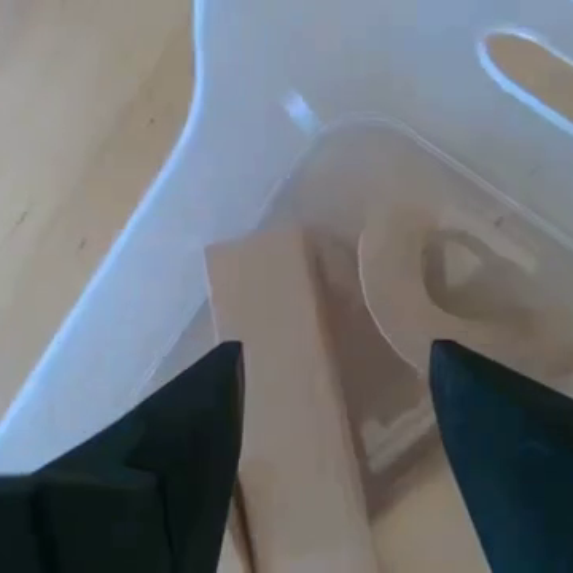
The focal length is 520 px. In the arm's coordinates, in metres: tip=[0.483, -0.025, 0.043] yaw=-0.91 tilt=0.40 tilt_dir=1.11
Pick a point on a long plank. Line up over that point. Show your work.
Long plank: at (282, 397)
Going straight down, the gripper lands at: (351, 346)
Gap right in the picture ≈ -0.016 m
Gap up in the picture ≈ -0.011 m
Picture right, in the arm's axes = (cos(yaw), sin(yaw)) = (cos(-0.91), sin(-0.91)) = (0.614, -0.790)
Picture up, in the arm's axes = (-sin(yaw), cos(yaw)) = (0.790, 0.614)
Move = gap right × picture right + gap up × picture up = -0.016 × (0.614, -0.790) + (-0.011) × (0.790, 0.614) = (-0.019, 0.006) m
Target = tip + move = (0.483, -0.025) + (-0.019, 0.006) = (0.464, -0.019) m
Length of the move = √((-0.019)² + 0.006²) = 0.01992 m
Already lined up (within 0.02 m)? 0.01992 < 0.02, so yes
